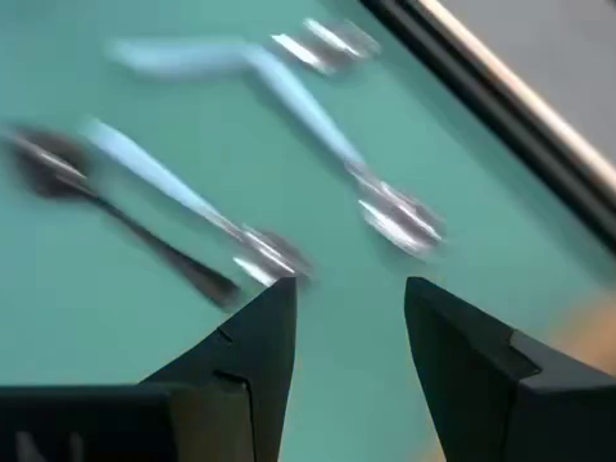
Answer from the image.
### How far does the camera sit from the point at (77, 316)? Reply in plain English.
The camera is 24.7 cm from the point at (77, 316).

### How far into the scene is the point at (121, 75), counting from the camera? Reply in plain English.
Estimated at 27.7 cm.

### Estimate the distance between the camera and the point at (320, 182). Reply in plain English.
Somewhere near 25.4 cm.

